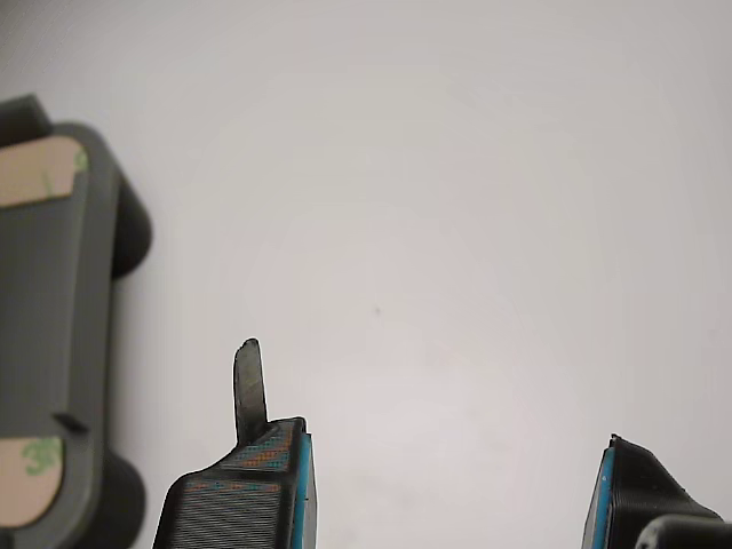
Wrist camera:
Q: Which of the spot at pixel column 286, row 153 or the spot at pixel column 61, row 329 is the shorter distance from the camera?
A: The spot at pixel column 61, row 329 is closest.
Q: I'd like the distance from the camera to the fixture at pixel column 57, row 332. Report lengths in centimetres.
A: Close to 22.9 centimetres.
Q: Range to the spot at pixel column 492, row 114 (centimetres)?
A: 33.5 centimetres.
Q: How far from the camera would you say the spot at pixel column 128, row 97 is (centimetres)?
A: 35.7 centimetres, roughly.
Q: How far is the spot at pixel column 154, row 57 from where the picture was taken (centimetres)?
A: 36.6 centimetres.
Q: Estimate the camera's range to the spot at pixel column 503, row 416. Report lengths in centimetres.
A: It's 28.1 centimetres away.
